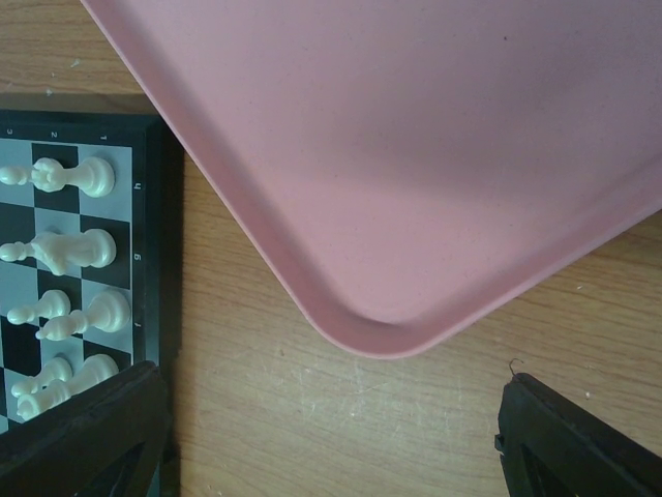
<question>What is the depth separation between point (509, 322) and point (161, 328), the farther of the two?
A) 25 millimeters B) 42 millimeters</question>
<answer>B</answer>
<question>Could you estimate how far point (257, 112) is from the camera?
A) 46 millimeters B) 109 millimeters C) 71 millimeters D) 166 millimeters</question>
<answer>D</answer>
<question>Tell me the distance from the viewpoint to point (161, 218).
A) 179 millimeters B) 34 millimeters C) 59 millimeters D) 103 millimeters</question>
<answer>A</answer>
<question>Which of these is closer to the viewer: point (296, 214) or point (198, 282)?
A) point (198, 282) B) point (296, 214)</question>
<answer>B</answer>
<question>How far away does point (514, 339) sit from the point where this was shot?
A) 146 millimeters B) 75 millimeters C) 39 millimeters</question>
<answer>A</answer>
<question>What is the direct line distance between point (509, 322) and point (514, 339), in mm?</question>
<answer>6 millimeters</answer>
